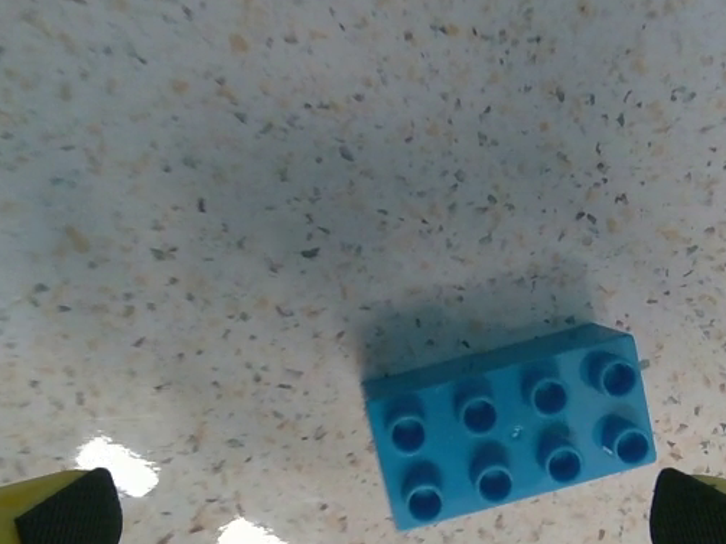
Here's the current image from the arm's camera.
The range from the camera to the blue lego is 13cm.
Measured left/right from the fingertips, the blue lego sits 3cm to the right.
